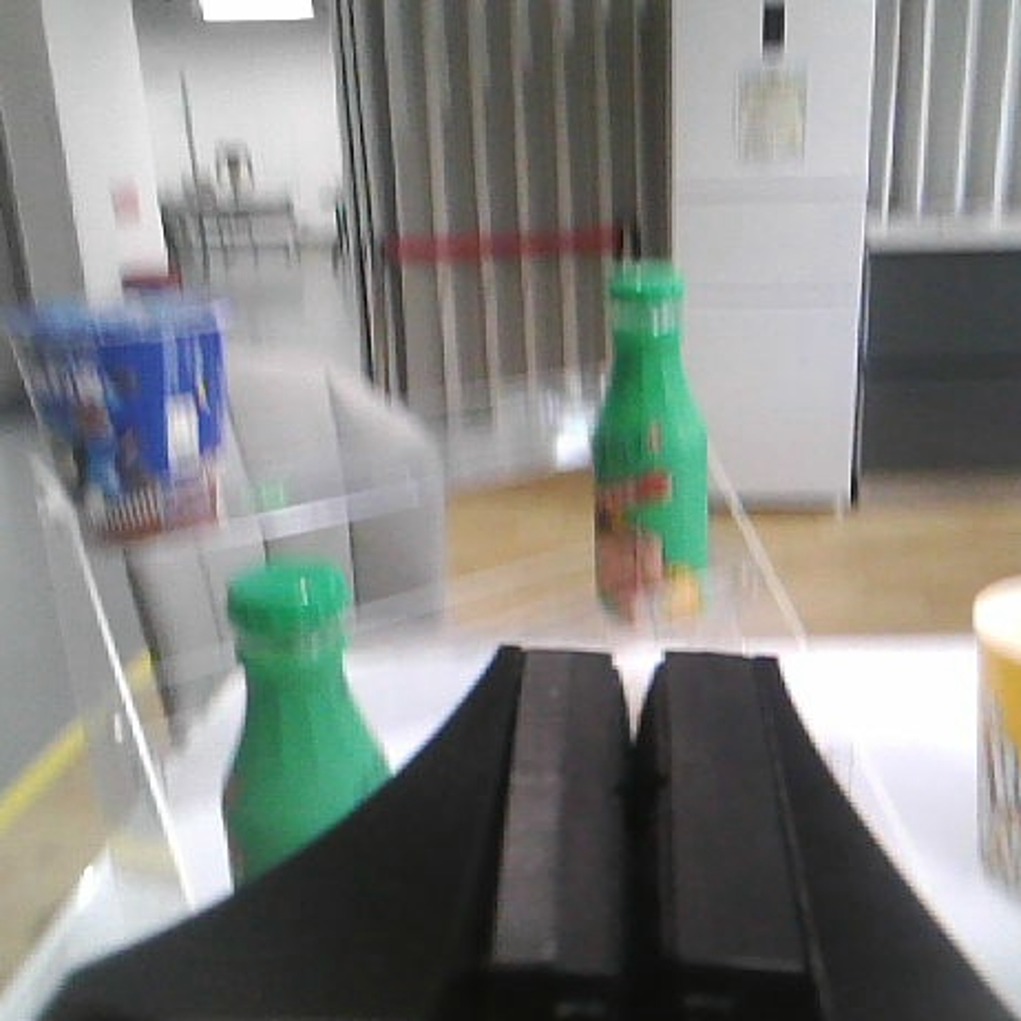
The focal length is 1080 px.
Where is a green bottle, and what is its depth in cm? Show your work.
Position in the image: (648, 440)
Edges: (646, 263), (653, 608)
Span in pixels = √((653 - 646)² + (608 - 263)²) = 345 px
Physical span ≈ 18.9 cm
Depth = focal length × physical span / span in pixels = 1080 × 18.9 / 345 = 59.2 cm
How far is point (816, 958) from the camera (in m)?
0.071
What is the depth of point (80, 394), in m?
0.480
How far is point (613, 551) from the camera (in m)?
0.595
